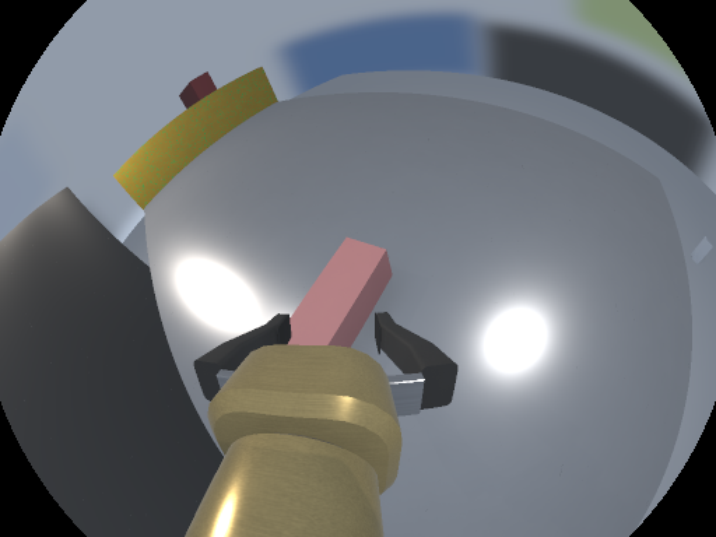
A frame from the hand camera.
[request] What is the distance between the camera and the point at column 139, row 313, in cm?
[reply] I'd say 63.9 cm.
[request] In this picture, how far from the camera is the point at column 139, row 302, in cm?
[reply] I'd say 69.3 cm.
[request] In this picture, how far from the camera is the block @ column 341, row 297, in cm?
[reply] Around 23.9 cm.
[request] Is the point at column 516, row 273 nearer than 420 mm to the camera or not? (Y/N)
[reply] Y
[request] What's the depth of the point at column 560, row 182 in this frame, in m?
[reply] 0.316 m, roughly.
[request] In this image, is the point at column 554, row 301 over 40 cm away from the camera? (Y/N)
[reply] N
